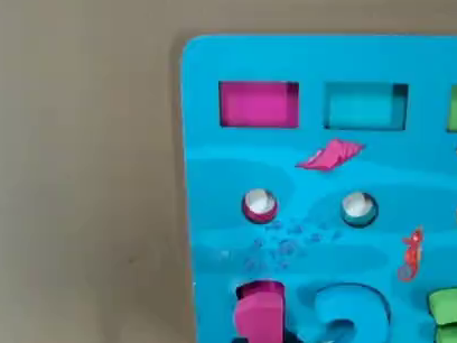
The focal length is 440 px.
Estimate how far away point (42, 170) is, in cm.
15.1
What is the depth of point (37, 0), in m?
0.14
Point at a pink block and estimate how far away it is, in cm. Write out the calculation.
Position in the image: (249, 103)
Endpoints: (221, 104), (298, 104)
Apparent span = 298 - 221 = 77 px
Actual span ≈ 2.4 cm
Depth = focal length * actual span / apparent span = 440 * 2.4 / 77 = 13.7 cm
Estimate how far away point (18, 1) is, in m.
0.14
